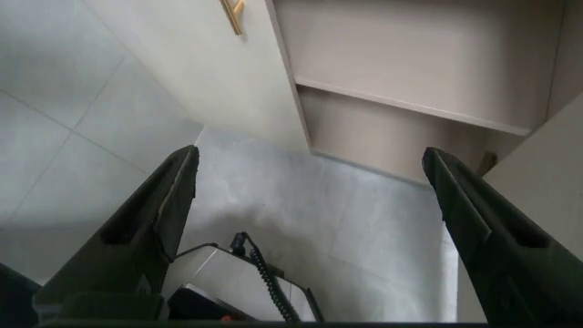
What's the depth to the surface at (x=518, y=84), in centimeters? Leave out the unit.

49.2

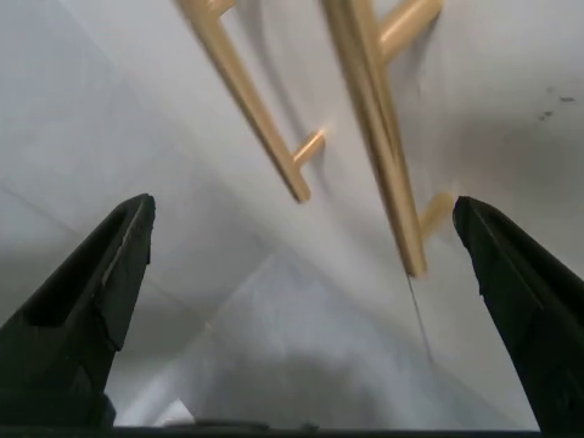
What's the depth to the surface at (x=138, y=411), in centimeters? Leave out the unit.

85.4

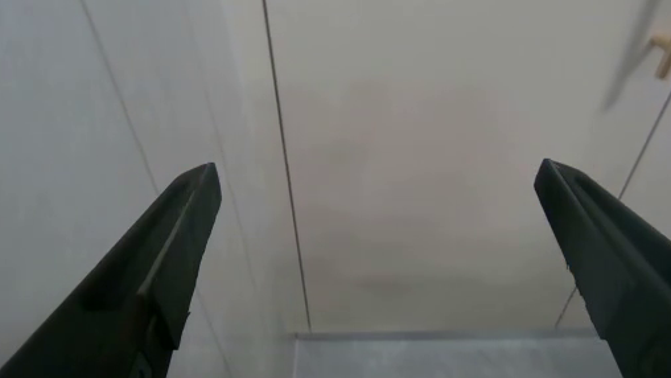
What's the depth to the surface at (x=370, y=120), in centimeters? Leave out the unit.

42.7

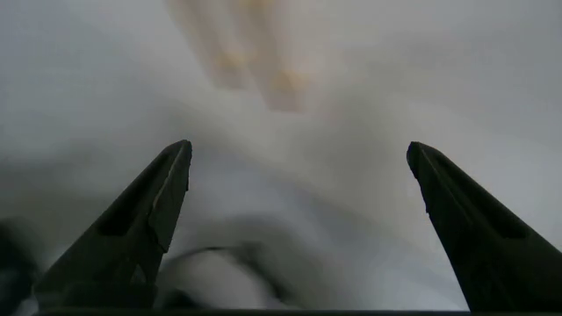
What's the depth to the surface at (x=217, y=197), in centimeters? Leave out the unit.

91.9

